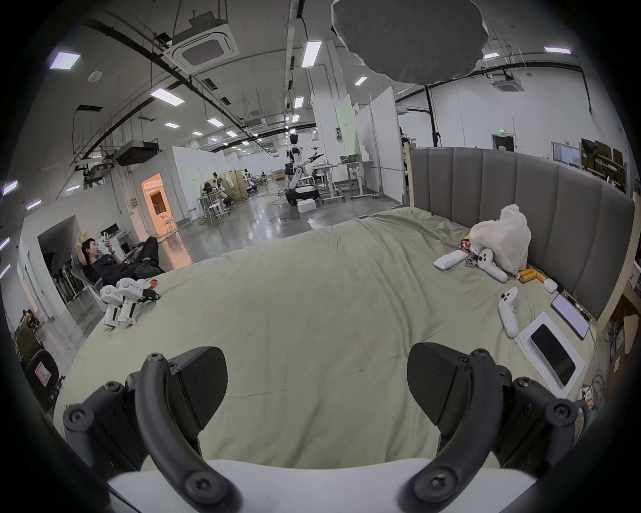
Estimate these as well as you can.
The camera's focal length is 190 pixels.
The image puts the spot at (382,160) at a depth of 2860 millimetres.
From the viewpoint of this photo, the spot at (430,223) is 775 millimetres away.
Weighing the spot at (452,276) against the spot at (403,355) for camera distance, the nearer is the spot at (403,355).
Measured point to point, the spot at (430,223) and the spot at (288,155) are 3600 millimetres apart.
Weighing the spot at (217,372) against the spot at (288,155) for camera distance, the nearer is the spot at (217,372).
